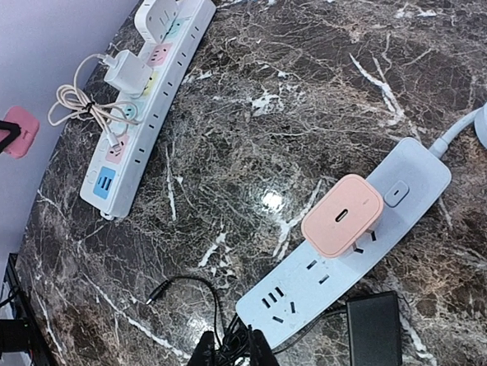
In which direction, leftward or rightward from the camera, would a sideways sweep of the long white power strip at 144,107 bring it into contact with the black adapter? -> rightward
Always grabbing the rightmost remaining item in view, which of the long white power strip at 144,107 or the black adapter gets picked second? -> the long white power strip
If the items were numbered upward starting from the bottom of the picture, which of the black adapter or the pale blue socket strip at 331,270 gets the smaller number? -> the black adapter
Once the picture is rotated 180 degrees, which would have the smaller top-origin y pixel value, the long white power strip at 144,107 or the black adapter? -> the black adapter
If this photo were printed on thin paper and viewed from the back against a light, which side would the pink plug-in charger be on, right or left? -> left
As a diptych made by cutting this image in two, which panel shows the pink plug-in charger, right or left? -> right
